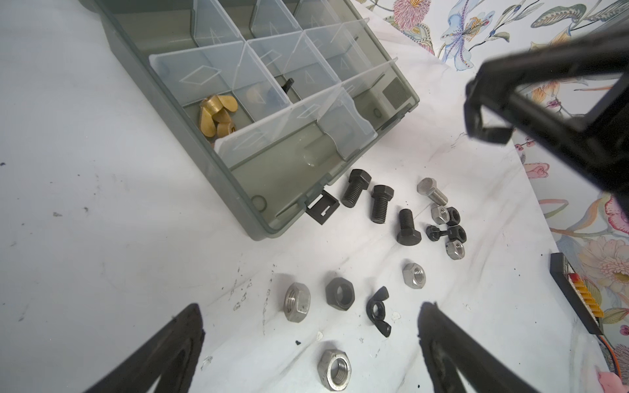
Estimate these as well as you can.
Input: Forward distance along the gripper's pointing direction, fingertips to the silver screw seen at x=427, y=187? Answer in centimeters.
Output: 22.4 cm
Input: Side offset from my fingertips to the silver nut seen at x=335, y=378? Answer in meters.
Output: right 0.020 m
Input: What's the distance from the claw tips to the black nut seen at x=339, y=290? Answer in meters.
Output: 0.115 m
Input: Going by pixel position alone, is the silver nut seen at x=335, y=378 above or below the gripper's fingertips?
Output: below
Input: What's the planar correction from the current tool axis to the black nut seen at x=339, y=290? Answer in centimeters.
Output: right 2.7 cm, down 7.8 cm
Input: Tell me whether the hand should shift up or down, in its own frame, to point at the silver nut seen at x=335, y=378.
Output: down
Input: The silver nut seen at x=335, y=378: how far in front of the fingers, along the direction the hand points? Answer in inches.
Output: 1.3 in
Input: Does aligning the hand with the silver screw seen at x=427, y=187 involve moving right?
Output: yes
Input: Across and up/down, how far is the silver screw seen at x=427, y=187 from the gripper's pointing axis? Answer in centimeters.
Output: right 17.1 cm, down 5.2 cm
